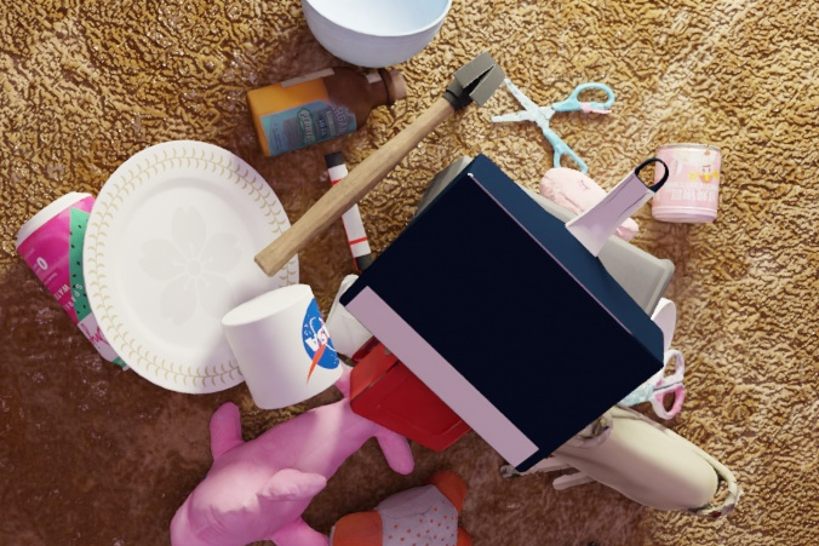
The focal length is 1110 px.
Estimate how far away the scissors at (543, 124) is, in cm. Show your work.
Opposite edges: (505, 78), (604, 114)
Physical size across the view ≈ 11.1 cm
Size in pixels = √((604 − 505)² + (114 − 78)²) = 105 px
Depth = focal length × physical size ÷ size in pixels = 1110 × 11.1 ÷ 105 = 117.3 cm
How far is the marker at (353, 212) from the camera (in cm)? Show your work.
Opposite edges: (332, 152), (366, 268)
Physical size across the view ≈ 12.5 cm
Size in pixels = √((366 − 332)² + (268 − 152)²) = 121 px
Depth = focal length × physical size ÷ size in pixels = 1110 × 12.5 ÷ 121 = 114.7 cm
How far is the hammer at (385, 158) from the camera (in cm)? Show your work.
Opposite edges: (265, 274), (496, 63)
Physical size across the view ≈ 30.7 cm
Size in pixels = √((496 − 265)² + (274 − 63)²) = 313 px
Depth = focal length × physical size ÷ size in pixels = 1110 × 30.7 ÷ 313 = 108.9 cm
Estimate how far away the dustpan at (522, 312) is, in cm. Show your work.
Opposite edges: (410, 222), (606, 412)
Physical size across the view ≈ 23.9 cm
Size in pixels = √((606 − 410)² + (412 − 222)²) = 273 px
Depth = focal length × physical size ÷ size in pixels = 1110 × 23.9 ÷ 273 = 97.2 cm
